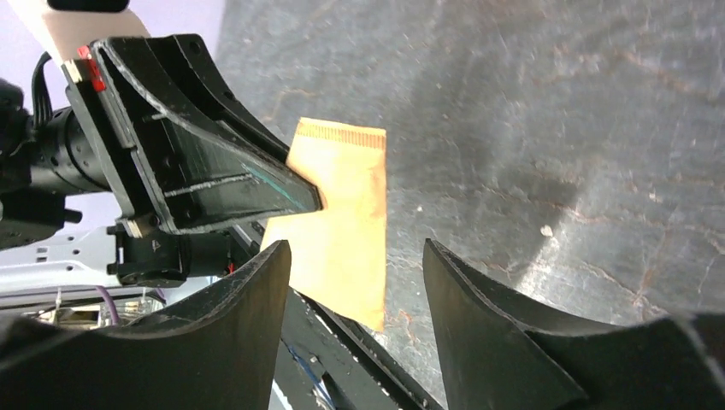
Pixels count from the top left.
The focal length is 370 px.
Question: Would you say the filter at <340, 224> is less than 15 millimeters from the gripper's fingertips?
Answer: No

